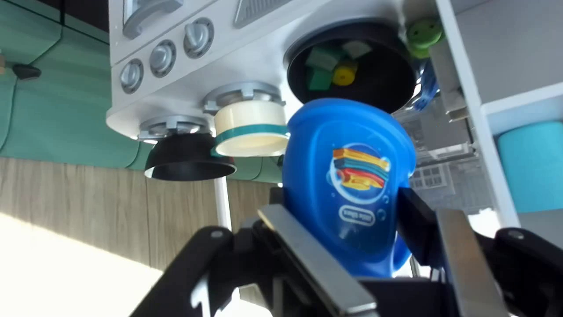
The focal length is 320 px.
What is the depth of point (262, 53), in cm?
41.2
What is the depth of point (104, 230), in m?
2.254
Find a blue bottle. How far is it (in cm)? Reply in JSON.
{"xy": [350, 156], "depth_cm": 14.9}
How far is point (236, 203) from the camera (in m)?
3.604
